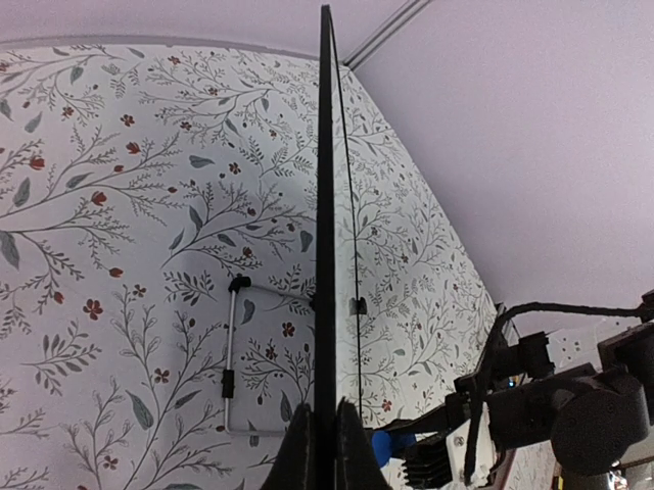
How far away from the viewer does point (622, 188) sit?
0.541 m
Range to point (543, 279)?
0.704 m
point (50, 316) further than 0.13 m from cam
yes
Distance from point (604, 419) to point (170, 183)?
0.423 m
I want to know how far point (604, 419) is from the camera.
0.150 m
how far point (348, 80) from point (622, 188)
0.663 m
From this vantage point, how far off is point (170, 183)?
0.338 m
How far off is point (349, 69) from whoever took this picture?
0.814 m
